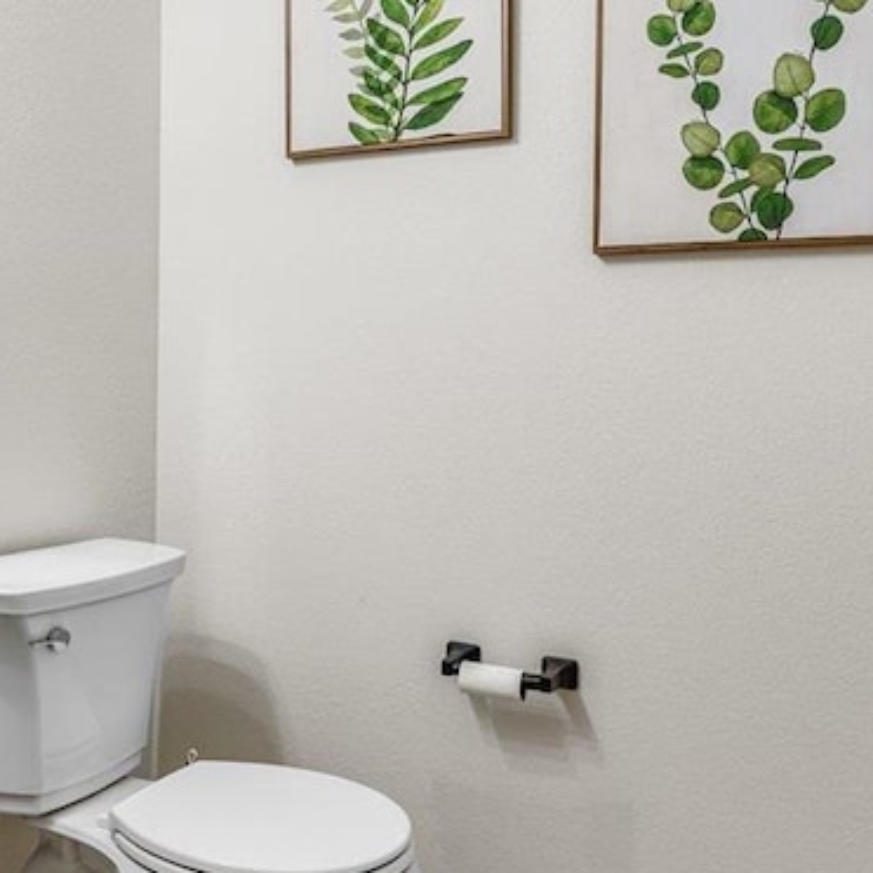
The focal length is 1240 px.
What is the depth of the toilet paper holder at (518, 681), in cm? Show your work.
Edge pixels: (439, 665), (580, 686)
Physical size ≈ 22.8 cm
Size in pixels = sqrt((580 - 439)^2 + (686 - 665)^2) = 143 px
Distance from the camera = focal length * physical size / size in pixels = 1240 * 22.8 / 143 = 197.7 cm
